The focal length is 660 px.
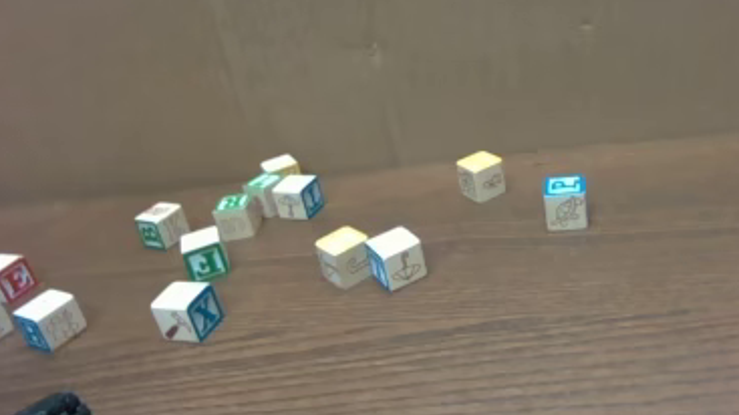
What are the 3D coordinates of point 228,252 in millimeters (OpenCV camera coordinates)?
(-118, 38, 571)

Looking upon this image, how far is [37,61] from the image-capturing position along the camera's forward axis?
72.0cm

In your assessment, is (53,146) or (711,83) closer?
(711,83)

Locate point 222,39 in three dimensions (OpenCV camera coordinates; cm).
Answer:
(-14.0, -16.3, 64.6)

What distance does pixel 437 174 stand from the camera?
24.24 inches

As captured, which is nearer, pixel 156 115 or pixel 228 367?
pixel 228 367

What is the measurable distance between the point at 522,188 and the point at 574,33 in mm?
146

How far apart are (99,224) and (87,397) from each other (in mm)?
295

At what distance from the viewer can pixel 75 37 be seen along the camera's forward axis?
0.691 m

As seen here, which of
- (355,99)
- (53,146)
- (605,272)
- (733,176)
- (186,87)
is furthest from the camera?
(53,146)

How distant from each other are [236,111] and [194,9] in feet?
0.350

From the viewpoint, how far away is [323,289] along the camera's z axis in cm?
48.3

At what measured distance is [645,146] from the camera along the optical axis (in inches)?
22.46

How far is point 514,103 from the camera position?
602mm

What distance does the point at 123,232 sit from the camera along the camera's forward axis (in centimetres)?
65.7

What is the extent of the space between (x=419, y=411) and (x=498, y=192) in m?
0.244

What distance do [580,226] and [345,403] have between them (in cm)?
22.1

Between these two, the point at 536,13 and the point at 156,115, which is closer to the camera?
the point at 536,13

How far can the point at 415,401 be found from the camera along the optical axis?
359 millimetres

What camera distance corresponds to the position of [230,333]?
0.461 m

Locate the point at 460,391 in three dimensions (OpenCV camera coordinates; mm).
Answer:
(50, 101, 357)

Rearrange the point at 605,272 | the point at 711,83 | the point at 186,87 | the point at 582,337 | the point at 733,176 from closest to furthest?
the point at 582,337 → the point at 605,272 → the point at 733,176 → the point at 711,83 → the point at 186,87

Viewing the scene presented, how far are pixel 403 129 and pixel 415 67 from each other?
0.215 feet
